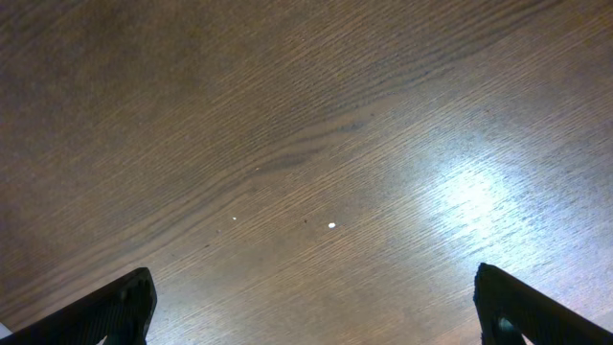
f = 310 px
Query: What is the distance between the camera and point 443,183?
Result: Point 443,183 is at a depth of 25 cm.
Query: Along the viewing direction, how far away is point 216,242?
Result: As far as I can tell, point 216,242 is 26 cm from the camera.
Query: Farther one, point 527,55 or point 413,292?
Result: Out of point 527,55 and point 413,292, the one further from the camera is point 413,292.
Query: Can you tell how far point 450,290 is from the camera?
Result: In this image, the depth of point 450,290 is roughly 28 cm.
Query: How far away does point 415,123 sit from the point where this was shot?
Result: The photo places point 415,123 at a depth of 24 cm.
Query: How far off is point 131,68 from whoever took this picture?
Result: The photo places point 131,68 at a depth of 22 cm.
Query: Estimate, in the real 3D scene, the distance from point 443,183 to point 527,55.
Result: The segment joining point 443,183 and point 527,55 has a length of 11 cm.
